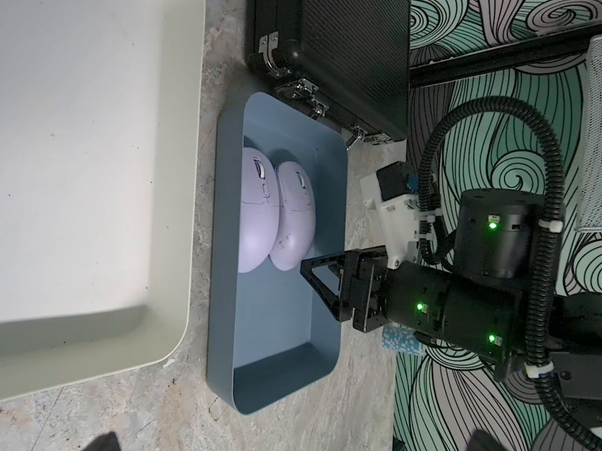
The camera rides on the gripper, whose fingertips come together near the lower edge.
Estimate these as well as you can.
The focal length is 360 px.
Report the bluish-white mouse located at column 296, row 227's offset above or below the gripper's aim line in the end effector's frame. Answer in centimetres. 7.4 cm down.
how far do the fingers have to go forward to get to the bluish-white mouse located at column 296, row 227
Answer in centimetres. ~28.0 cm.
